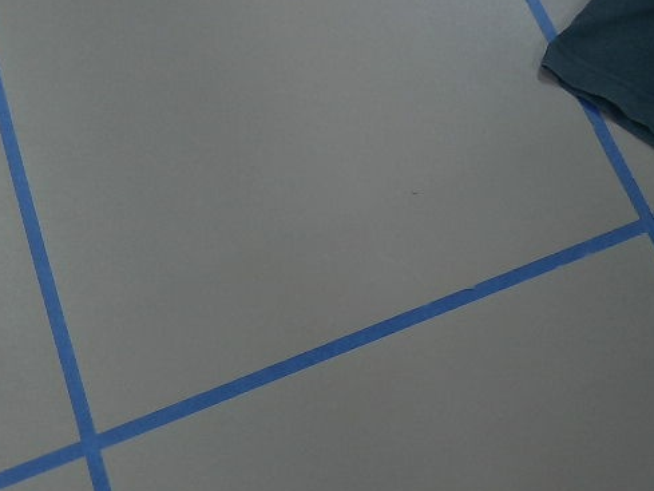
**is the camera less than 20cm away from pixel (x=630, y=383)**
No

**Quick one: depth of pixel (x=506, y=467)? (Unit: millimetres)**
393mm

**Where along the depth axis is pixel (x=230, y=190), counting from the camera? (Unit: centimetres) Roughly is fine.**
44cm

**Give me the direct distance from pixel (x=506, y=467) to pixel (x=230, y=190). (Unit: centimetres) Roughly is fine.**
26cm

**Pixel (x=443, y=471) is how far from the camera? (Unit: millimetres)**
395mm

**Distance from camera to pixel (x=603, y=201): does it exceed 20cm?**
Yes

